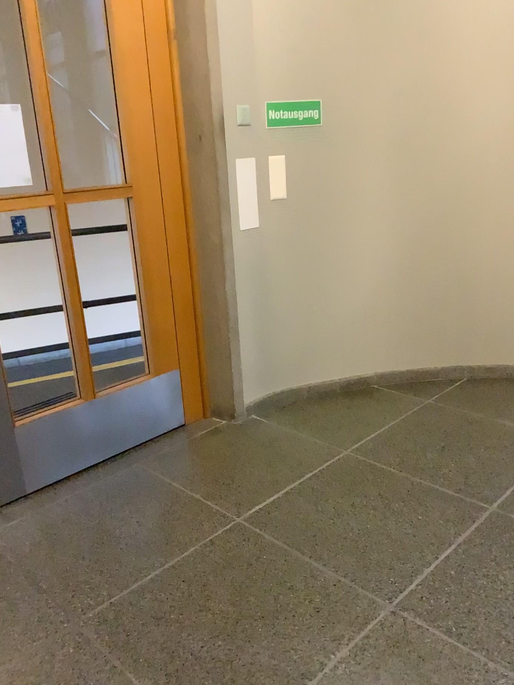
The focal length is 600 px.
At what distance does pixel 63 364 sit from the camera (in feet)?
11.8

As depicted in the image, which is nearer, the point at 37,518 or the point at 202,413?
the point at 37,518

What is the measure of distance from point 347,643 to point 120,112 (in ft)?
7.11

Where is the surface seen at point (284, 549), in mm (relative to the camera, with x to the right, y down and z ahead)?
(97, 725, 2120)

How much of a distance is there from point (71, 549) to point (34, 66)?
5.92 feet

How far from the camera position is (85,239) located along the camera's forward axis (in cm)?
357

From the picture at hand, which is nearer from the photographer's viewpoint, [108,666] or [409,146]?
[108,666]

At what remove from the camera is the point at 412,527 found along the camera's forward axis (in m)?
2.20

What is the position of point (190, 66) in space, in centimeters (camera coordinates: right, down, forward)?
(-29, -122, 267)

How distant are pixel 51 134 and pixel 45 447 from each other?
4.27ft

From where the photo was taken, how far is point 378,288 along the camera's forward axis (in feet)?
11.0

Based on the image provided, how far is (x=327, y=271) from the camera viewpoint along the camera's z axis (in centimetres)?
325

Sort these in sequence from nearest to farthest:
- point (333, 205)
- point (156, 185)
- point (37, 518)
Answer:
1. point (37, 518)
2. point (156, 185)
3. point (333, 205)

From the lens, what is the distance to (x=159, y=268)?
288 centimetres

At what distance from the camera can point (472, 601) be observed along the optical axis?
1840 millimetres

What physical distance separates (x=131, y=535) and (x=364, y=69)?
2419 millimetres

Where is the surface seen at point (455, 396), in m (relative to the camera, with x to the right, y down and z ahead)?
(1.07, 0.29, 3.28)

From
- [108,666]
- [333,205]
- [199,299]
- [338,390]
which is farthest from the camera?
[338,390]

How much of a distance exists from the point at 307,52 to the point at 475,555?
2327mm

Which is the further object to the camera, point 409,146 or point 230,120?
point 409,146

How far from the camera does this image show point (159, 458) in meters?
2.83

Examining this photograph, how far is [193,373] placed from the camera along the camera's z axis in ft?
10.1

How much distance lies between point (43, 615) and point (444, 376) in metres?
2.47
